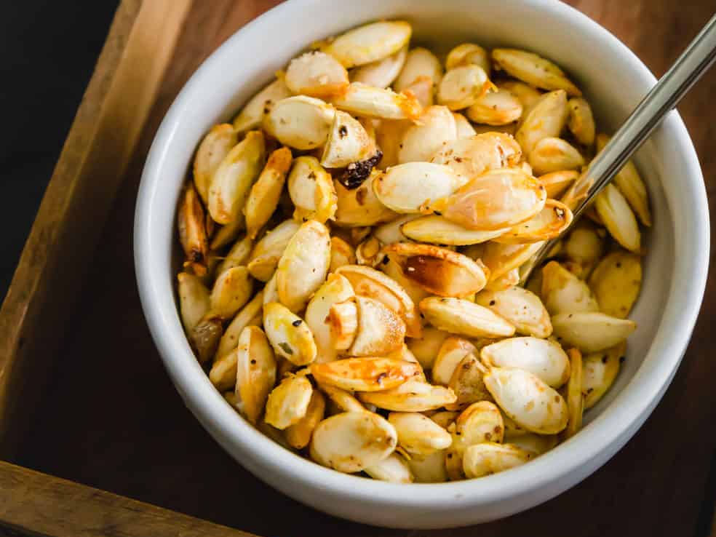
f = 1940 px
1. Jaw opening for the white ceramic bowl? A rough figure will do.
4 in
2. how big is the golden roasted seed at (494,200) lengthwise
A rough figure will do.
1 in
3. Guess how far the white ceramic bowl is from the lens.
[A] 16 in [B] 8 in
A
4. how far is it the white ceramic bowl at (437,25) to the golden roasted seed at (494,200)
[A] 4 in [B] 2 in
B
